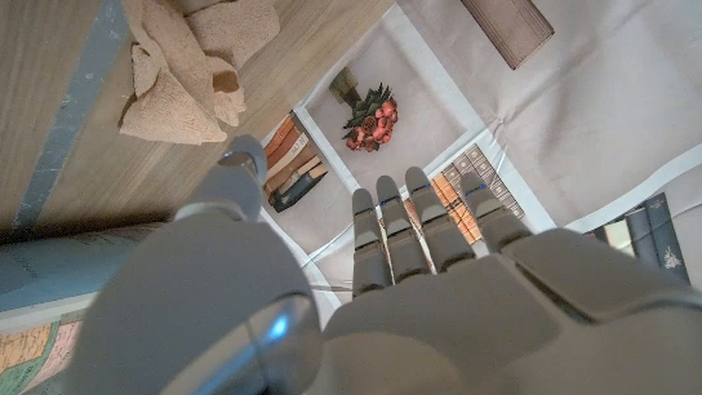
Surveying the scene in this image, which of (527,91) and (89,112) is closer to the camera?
(89,112)

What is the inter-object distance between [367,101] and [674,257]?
1.290ft

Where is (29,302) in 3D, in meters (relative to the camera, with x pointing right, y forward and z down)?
(-0.266, 0.254, 0.081)

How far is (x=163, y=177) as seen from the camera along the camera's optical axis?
0.396 meters

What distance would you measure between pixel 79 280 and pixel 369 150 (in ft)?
1.151

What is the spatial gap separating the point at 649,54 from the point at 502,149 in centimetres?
15.0

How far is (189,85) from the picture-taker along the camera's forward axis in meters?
0.189

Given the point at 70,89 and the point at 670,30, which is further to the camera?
the point at 670,30

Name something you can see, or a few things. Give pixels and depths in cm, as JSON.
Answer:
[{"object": "wrap", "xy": [181, 69], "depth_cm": 18.2}]

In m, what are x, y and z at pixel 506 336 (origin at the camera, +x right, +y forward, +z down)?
(0.030, 0.052, 0.024)

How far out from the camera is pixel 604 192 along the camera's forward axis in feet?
0.999

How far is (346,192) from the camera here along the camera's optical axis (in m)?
0.453

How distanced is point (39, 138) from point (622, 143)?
0.523 m

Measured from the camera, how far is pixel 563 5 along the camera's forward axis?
289 mm

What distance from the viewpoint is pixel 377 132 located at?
40.9cm

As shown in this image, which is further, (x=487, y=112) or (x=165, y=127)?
(x=487, y=112)

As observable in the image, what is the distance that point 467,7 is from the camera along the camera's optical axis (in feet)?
1.076

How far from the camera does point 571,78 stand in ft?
0.975
